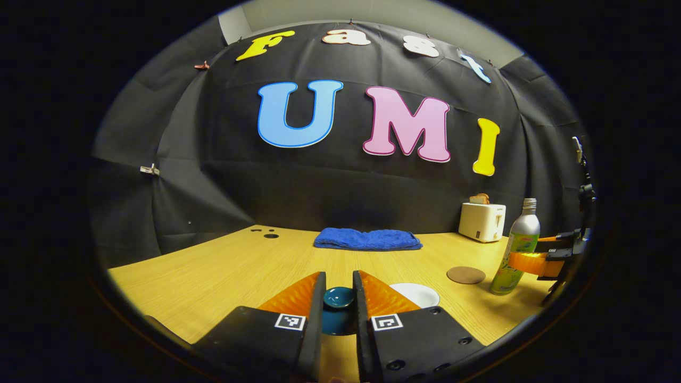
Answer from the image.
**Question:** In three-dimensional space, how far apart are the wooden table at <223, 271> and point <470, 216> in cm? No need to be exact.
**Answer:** about 86 cm

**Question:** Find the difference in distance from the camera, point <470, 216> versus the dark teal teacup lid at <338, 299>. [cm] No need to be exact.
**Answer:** about 46 cm

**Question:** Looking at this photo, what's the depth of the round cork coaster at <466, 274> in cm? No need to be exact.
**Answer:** about 26 cm

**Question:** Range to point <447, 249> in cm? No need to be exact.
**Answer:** about 46 cm

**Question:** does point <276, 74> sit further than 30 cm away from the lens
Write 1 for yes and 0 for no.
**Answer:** 1

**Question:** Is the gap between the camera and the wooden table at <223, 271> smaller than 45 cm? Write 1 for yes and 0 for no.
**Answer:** 1

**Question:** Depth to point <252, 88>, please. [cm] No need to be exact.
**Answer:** about 53 cm

